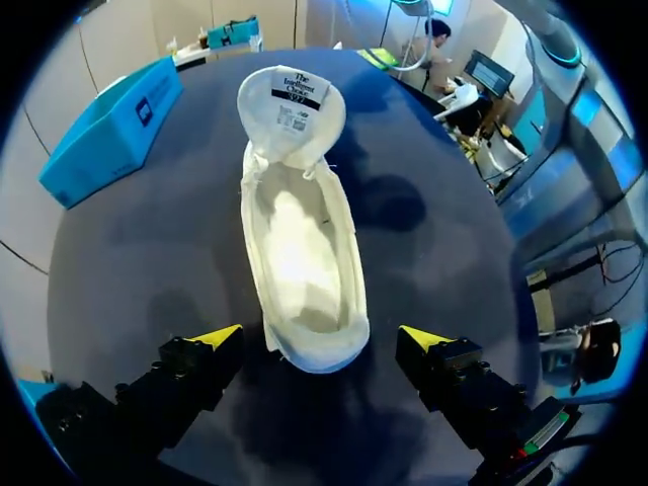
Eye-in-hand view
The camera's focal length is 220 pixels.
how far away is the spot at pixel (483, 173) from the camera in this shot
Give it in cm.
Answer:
146.5 cm.
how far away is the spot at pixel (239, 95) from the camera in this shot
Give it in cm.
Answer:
10.2 cm.
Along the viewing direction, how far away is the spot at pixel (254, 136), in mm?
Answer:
134 mm.
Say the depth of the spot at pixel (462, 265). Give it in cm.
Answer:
24.7 cm.
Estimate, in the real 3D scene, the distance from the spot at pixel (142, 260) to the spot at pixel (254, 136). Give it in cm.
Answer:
22.5 cm.
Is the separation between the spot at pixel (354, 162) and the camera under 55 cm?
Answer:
Yes.
